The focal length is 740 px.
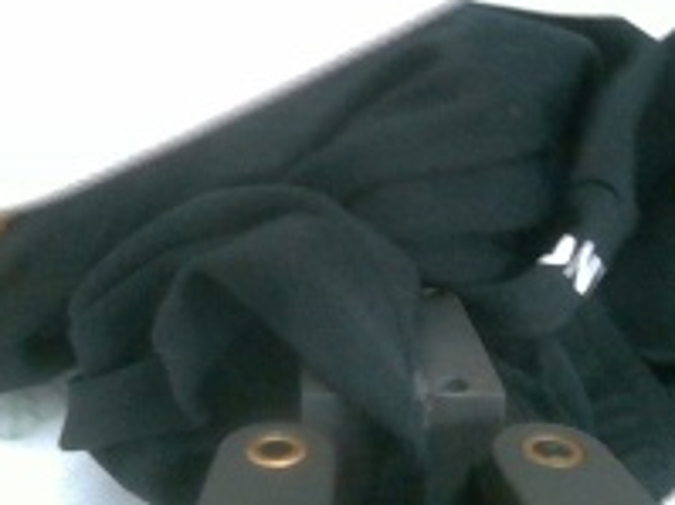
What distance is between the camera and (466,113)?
12.7cm

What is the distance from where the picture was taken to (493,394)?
79 mm

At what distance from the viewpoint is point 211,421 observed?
100 millimetres

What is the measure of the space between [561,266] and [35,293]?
0.086 meters

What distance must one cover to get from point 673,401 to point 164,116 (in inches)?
5.41

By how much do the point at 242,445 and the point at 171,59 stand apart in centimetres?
15.0

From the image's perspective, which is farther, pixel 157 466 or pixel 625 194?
pixel 625 194

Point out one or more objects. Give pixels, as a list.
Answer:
- soft black fabric garment [602, 252]

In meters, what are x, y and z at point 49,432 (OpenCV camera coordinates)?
(-0.053, 0.033, 0.131)

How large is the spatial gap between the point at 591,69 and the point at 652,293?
1.83 inches

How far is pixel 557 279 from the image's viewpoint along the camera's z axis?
4.76 inches

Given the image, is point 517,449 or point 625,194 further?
point 625,194

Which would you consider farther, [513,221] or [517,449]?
[513,221]

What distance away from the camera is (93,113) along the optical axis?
0.183 m

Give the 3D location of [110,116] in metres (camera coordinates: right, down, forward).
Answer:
(-0.057, -0.034, 0.184)

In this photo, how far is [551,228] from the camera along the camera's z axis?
0.128m

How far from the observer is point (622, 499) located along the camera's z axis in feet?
0.212

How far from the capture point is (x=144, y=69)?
195 mm
